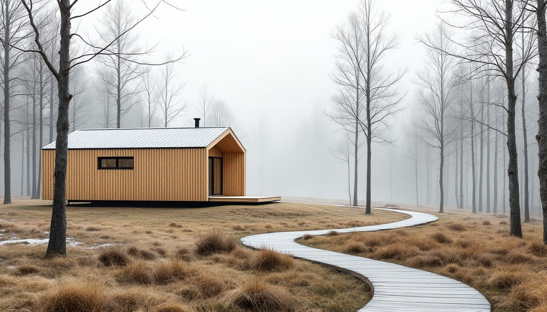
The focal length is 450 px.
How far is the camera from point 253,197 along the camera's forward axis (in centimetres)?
1864

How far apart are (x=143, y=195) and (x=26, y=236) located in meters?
8.93

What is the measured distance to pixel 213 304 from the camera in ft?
15.4

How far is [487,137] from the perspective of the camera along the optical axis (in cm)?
3176

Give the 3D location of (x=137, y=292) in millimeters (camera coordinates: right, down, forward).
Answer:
(-1428, 1438, 4692)

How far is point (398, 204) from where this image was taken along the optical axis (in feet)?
133

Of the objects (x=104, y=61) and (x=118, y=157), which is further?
(x=104, y=61)

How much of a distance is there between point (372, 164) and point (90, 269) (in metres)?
66.0

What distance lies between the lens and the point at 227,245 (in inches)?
317

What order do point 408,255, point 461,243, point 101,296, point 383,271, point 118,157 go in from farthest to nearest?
point 118,157
point 461,243
point 408,255
point 383,271
point 101,296

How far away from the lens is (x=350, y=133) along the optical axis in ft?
205

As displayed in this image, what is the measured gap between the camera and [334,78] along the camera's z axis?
23.3 m

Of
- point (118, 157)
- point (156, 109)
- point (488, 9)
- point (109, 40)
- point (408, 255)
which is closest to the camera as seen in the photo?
point (408, 255)

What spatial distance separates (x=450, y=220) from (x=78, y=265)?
13209 mm

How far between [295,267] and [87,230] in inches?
258

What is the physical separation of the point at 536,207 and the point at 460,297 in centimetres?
4369

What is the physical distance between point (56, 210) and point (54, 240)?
0.47 m

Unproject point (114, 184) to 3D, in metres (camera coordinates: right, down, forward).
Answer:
(-6.66, 1.19, 18.75)

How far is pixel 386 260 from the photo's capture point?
24.1ft

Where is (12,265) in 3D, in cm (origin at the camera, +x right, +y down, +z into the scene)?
(-380, 160, 652)

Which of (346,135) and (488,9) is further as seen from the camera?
(346,135)

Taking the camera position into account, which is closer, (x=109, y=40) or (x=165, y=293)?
(x=165, y=293)

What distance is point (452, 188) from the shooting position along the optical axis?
57.8 metres
